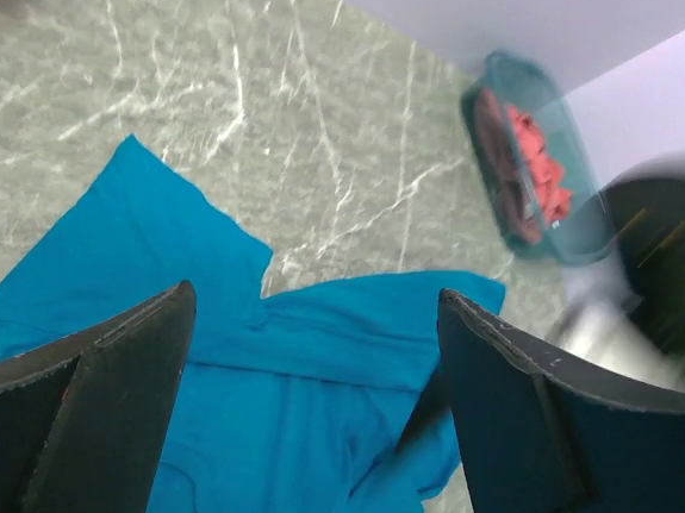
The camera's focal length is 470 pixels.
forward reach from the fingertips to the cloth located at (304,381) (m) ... 0.097
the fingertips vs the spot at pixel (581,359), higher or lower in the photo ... higher
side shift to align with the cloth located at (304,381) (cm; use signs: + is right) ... -2.3
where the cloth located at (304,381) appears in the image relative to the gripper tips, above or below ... below
